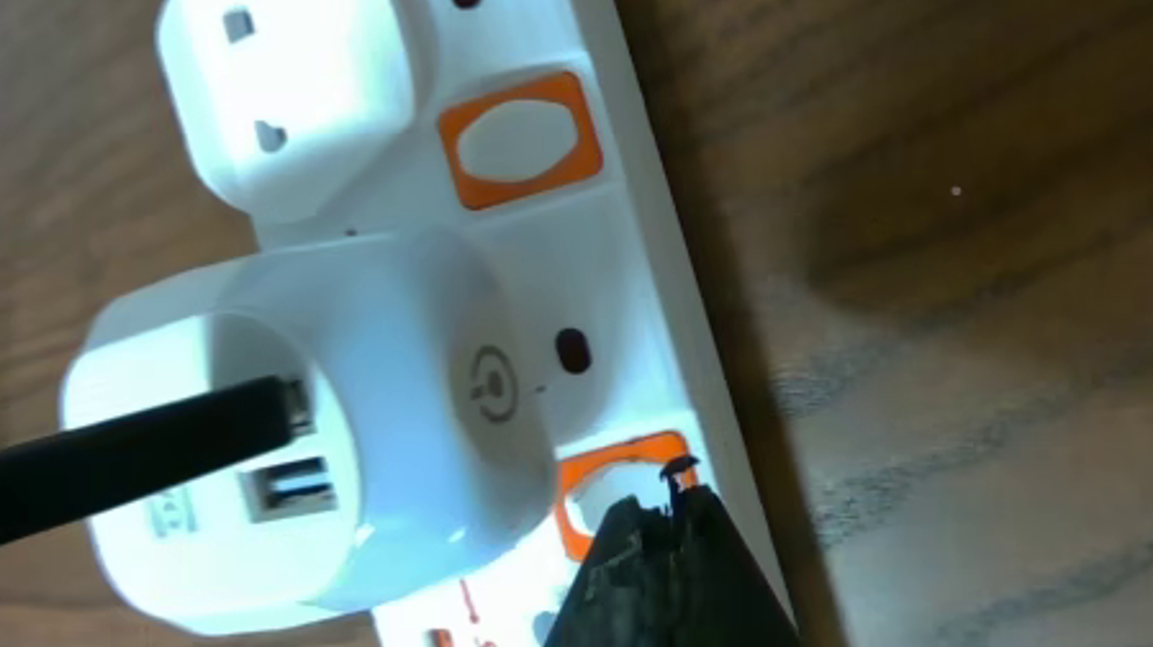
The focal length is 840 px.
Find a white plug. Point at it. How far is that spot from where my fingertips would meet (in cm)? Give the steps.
Where the fingertips would meet: at (635, 569), depth ~ 9.5 cm
White plug: at (401, 494), depth ~ 9.4 cm
Ahead = object depth - fingertip depth = 9.4 - 9.5 = -0.1 cm
Right of the fingertips ~ -2.6 cm
Down from the fingertips ~ -0.9 cm
Straight-line distance = sqrt(ahead**2 + right**2 + down**2) = sqrt((-0.1)**2 + (-2.6)**2 + (-0.9)**2) = 2.8 cm
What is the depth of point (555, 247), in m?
0.121
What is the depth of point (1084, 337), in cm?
11.6
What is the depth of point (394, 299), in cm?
9.6
